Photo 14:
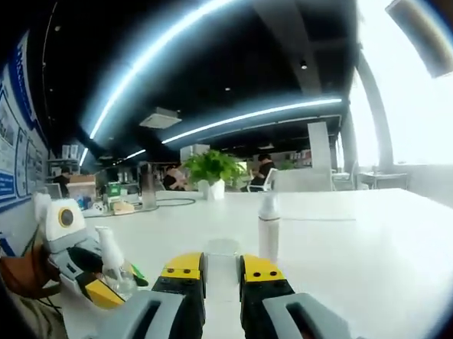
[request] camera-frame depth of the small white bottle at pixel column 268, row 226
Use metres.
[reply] 0.23 m
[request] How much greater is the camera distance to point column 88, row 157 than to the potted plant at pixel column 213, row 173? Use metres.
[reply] 3.31 m
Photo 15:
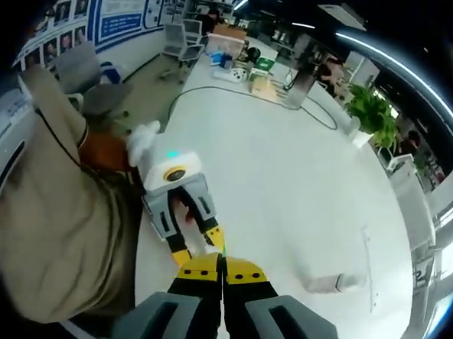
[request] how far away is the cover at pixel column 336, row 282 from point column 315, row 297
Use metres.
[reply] 0.09 m
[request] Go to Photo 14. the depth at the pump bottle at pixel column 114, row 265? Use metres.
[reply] 0.11 m
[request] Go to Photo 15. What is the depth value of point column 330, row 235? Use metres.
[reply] 0.31 m
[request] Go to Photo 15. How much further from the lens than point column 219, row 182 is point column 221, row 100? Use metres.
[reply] 0.20 m
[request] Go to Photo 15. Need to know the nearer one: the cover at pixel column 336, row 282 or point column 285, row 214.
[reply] The cover at pixel column 336, row 282
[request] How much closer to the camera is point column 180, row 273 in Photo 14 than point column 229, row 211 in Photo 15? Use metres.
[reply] 0.22 m
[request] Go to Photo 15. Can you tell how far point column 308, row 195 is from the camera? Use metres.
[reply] 0.36 m
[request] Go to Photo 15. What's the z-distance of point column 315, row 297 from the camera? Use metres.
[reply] 0.21 m
